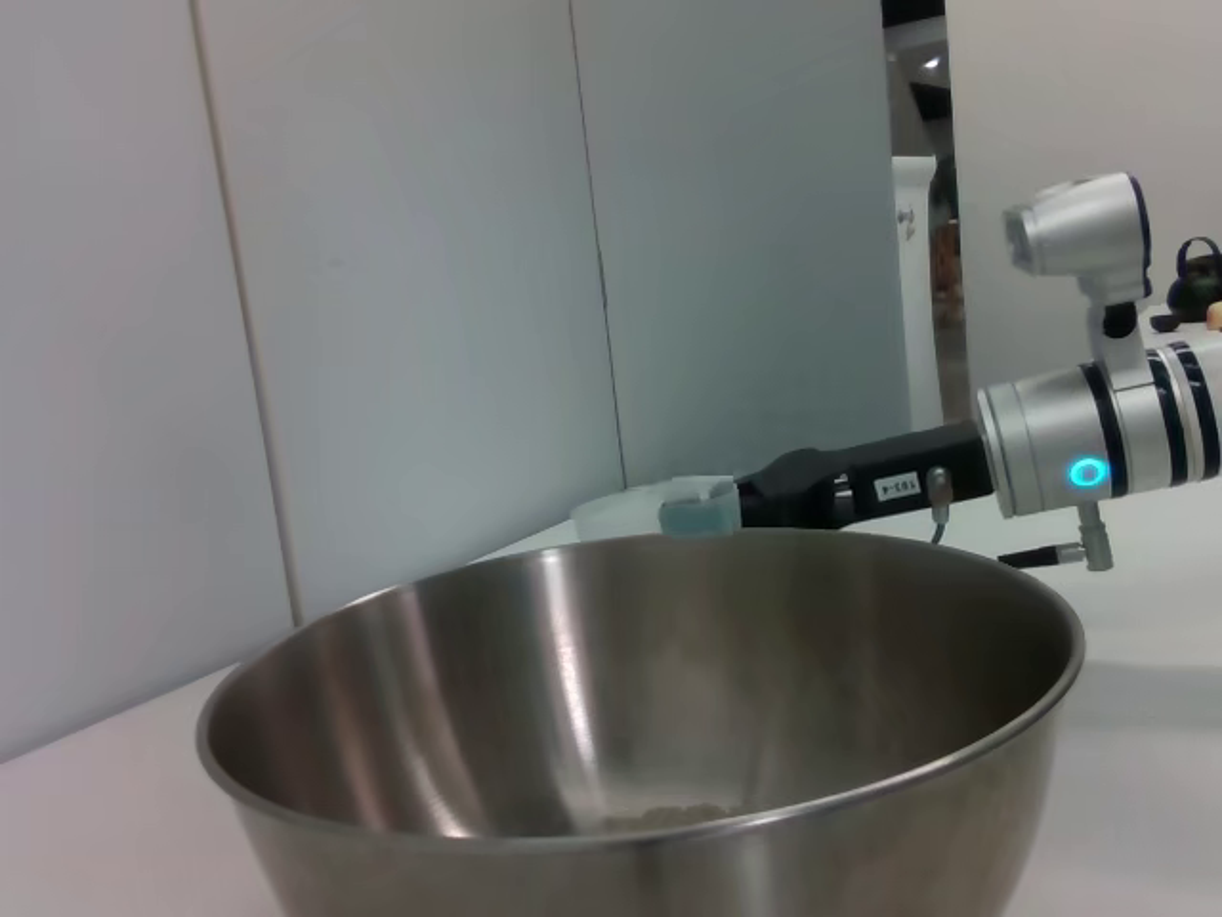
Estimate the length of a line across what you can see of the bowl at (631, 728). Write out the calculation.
Physical size ≈ 19.6 cm
Edge pixels: (199, 724), (1056, 724)
Size in the image = 1056 - 199 = 857 px
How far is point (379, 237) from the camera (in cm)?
74.5
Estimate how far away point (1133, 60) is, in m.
2.42
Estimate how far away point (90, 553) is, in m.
0.58
